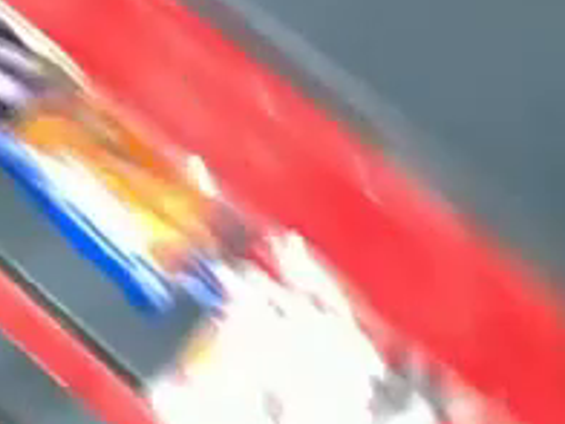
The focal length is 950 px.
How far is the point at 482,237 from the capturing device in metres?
0.24

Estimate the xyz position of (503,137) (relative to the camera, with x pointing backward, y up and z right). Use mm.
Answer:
(-252, 20, 58)

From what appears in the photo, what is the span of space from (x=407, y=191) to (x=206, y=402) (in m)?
0.40

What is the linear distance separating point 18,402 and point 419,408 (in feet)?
1.71

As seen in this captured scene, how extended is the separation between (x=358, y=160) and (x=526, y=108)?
0.05 meters

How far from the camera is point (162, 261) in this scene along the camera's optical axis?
630 mm

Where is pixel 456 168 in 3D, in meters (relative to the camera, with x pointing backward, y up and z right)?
(-0.248, 0.011, 0.045)

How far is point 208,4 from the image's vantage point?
0.835 ft

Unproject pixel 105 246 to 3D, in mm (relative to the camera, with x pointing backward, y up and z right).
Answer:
(-627, -23, -118)

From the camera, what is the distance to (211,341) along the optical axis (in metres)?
0.62

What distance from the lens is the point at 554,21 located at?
0.866ft

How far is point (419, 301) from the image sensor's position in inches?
9.89

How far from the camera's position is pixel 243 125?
0.843 feet

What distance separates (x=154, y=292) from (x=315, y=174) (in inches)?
15.43

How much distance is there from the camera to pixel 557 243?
245 millimetres

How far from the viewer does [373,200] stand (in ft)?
0.81
